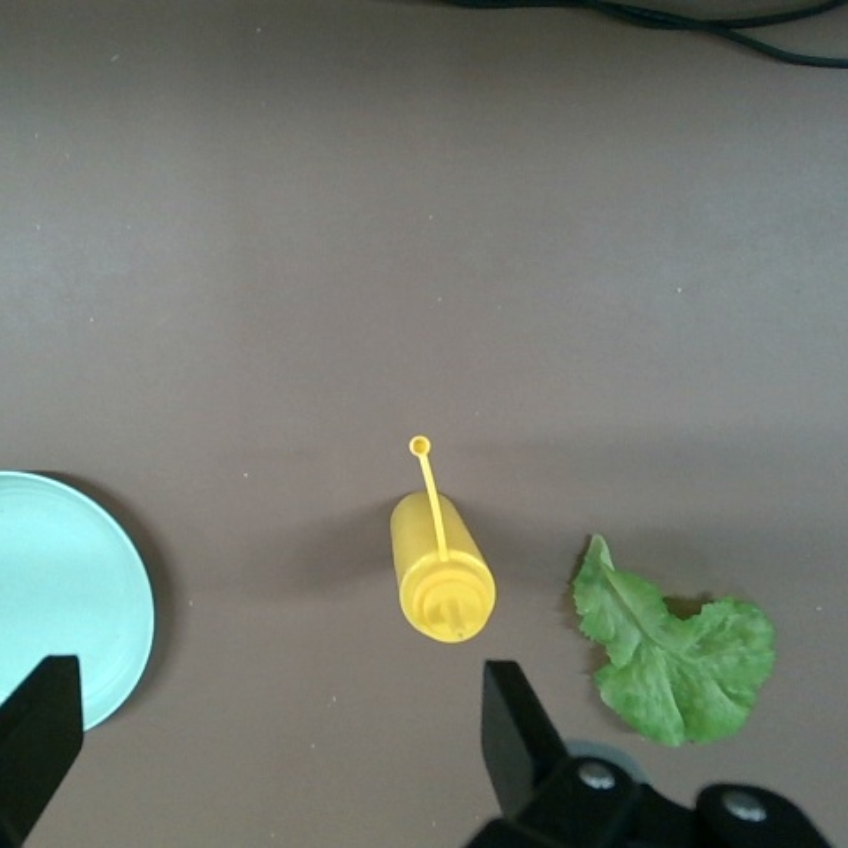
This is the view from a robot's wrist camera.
1. L/R offset to the yellow squeeze bottle from the tips?
6.7 centimetres to the right
2. What's the distance between the gripper's fingertips and the leaf?
41.8 centimetres
3. Distance from the jaw tips to the yellow squeeze bottle along the approach axis?
16.0 centimetres
